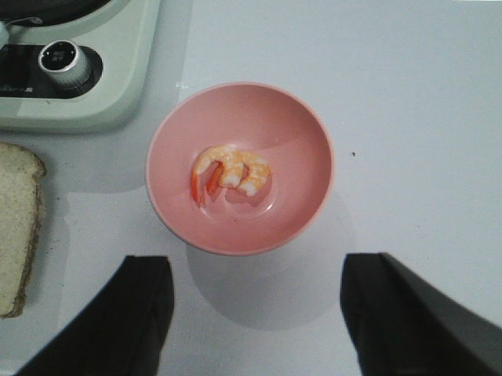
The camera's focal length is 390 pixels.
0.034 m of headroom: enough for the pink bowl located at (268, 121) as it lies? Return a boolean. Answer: False
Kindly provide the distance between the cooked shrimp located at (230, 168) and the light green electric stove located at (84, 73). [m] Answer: 0.135 m.
